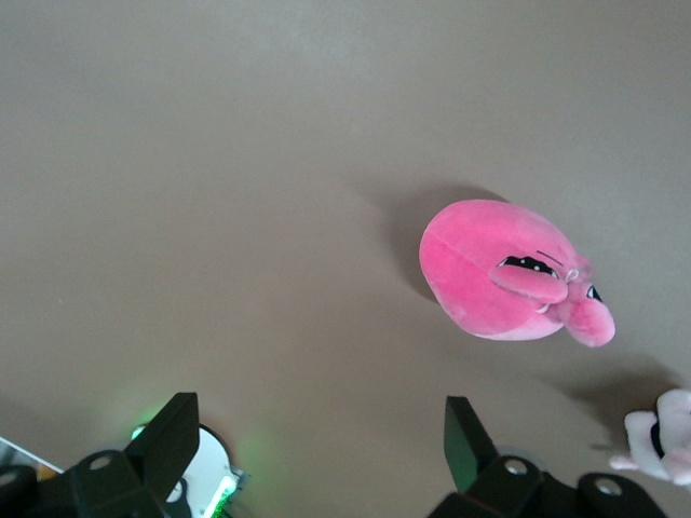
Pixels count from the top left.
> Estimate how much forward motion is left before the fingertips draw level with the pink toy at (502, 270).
21.0 centimetres
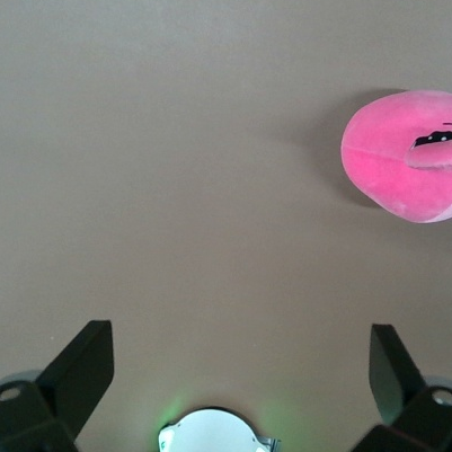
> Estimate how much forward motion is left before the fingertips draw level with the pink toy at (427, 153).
23.9 centimetres
